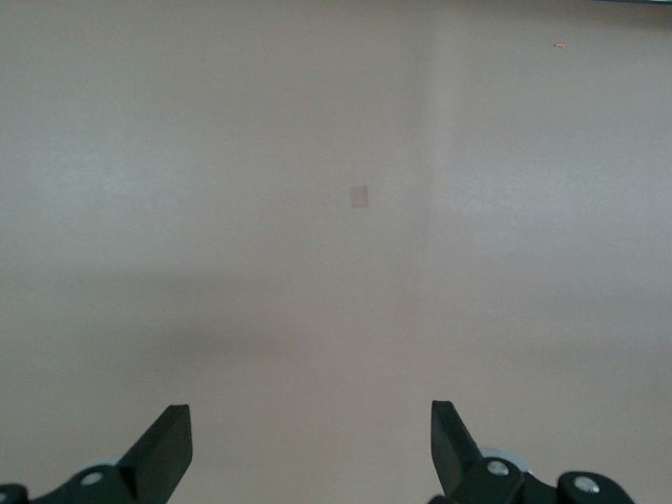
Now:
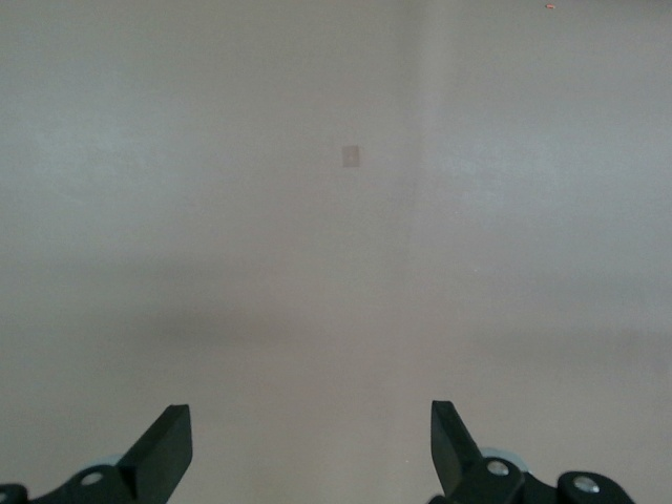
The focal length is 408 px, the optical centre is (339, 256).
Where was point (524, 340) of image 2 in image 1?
[541, 384]
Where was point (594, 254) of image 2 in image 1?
[613, 294]
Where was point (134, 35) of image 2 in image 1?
[142, 78]
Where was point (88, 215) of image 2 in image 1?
[93, 258]
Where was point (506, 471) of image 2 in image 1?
on the gripper
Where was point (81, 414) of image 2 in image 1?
[81, 462]
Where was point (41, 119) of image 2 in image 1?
[48, 162]
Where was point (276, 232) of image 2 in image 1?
[283, 274]
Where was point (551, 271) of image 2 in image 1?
[568, 312]
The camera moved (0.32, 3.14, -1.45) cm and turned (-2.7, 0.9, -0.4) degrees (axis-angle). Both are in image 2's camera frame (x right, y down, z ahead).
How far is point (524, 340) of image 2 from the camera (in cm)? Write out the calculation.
In image 1: (541, 384)
Lens distortion: small
Corrected for the turn = (541, 384) rotated by (2.7, -0.9, 0.4) degrees = (530, 364)
Shift in y = 364 − 340 = 24 px
Pixels from centre = 364 − 256 = 108 px
Depth = (focal length × move down − pixels from centre × move ahead) ÷ shift = (408 × 3.14 − 108 × (-1.45)) ÷ 24 = (1281.12 − (-156.6)) ÷ 24 = 1437.72 ÷ 24 = 59.9 cm
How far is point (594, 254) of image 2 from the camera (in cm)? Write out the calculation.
In image 1: (613, 294)
Lens distortion: small
Corrected for the turn = (613, 294) rotated by (2.7, -0.9, 0.4) degrees = (603, 276)
Shift in y = 276 − 254 = 22 px
Pixels from centre = 276 − 256 = 20 px
Depth = (focal length × move down − pixels from centre × move ahead) ÷ shift = (408 × 3.14 − 20 × (-1.45)) ÷ 22 = (1281.12 − (-29)) ÷ 22 = 1310.12 ÷ 22 = 59.6 cm
